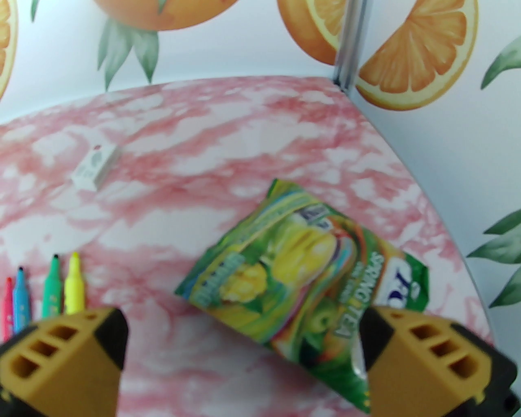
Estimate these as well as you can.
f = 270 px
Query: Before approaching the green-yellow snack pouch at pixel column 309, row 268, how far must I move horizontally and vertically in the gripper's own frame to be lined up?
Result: Right by 38 millimetres, down by 28 millimetres.
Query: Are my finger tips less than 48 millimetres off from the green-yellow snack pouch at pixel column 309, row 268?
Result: No.
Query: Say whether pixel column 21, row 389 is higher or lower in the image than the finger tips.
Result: Lower.
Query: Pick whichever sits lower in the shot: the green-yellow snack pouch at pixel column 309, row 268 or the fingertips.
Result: The fingertips.
